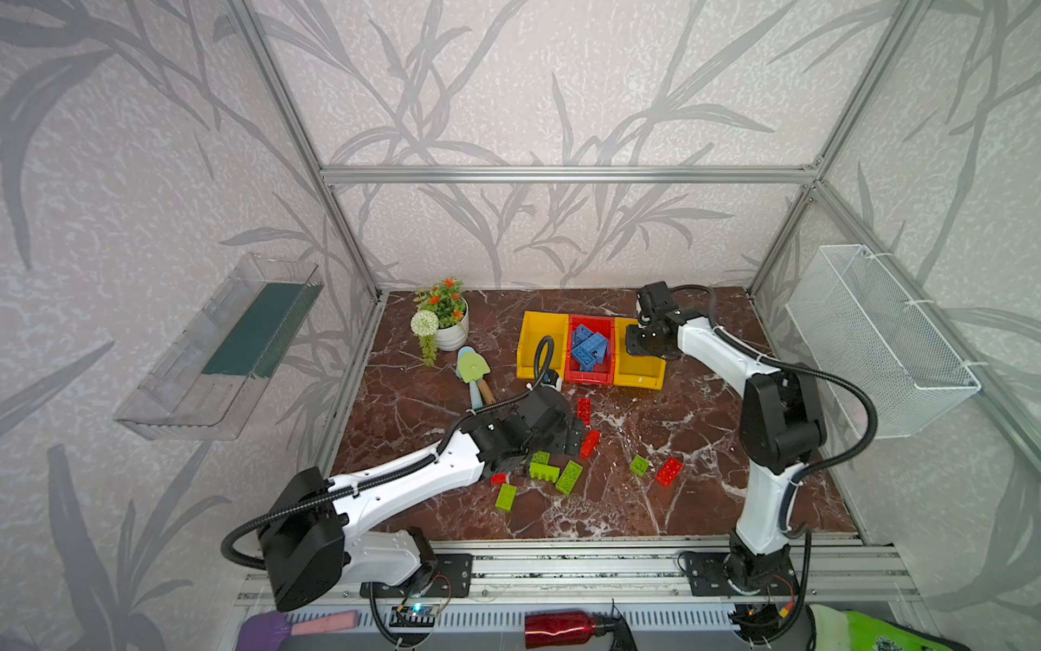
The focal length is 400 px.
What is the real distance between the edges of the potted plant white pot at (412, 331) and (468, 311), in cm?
14.8
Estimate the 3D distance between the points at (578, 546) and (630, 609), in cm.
13.8
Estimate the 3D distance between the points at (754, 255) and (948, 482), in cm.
69.7
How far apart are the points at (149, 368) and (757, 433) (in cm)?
85.6
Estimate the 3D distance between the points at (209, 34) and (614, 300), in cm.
103.1
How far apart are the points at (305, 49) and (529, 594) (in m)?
1.123
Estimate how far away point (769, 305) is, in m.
1.213
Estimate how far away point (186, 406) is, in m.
0.621
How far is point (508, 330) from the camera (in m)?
1.144
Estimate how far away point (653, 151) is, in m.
0.943
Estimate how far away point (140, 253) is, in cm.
55.7
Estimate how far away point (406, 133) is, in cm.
90.2
